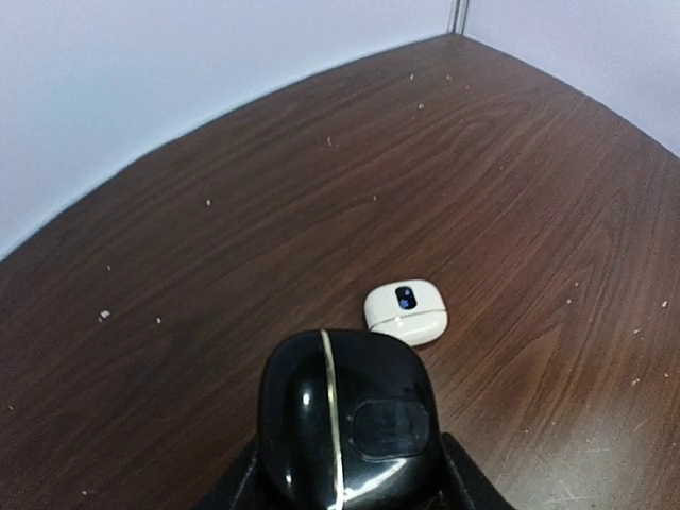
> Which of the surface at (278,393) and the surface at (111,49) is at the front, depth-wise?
the surface at (278,393)
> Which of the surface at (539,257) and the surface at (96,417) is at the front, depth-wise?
the surface at (96,417)
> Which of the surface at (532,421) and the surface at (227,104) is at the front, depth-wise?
the surface at (532,421)
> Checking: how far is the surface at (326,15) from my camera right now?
44 centimeters
